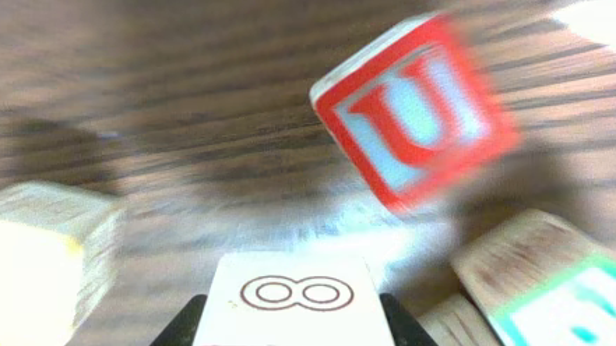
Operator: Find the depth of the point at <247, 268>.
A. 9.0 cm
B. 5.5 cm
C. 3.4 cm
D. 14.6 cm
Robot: A. 9.0 cm
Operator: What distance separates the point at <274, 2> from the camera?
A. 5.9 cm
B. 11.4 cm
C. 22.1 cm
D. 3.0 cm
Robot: B. 11.4 cm
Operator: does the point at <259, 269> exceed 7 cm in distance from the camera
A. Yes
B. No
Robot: A. Yes
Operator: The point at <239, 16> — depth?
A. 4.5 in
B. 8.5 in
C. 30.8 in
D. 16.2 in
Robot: A. 4.5 in
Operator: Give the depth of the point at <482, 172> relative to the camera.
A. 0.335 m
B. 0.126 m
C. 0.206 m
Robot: B. 0.126 m
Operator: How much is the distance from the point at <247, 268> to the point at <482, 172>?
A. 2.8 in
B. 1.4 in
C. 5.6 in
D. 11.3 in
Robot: A. 2.8 in
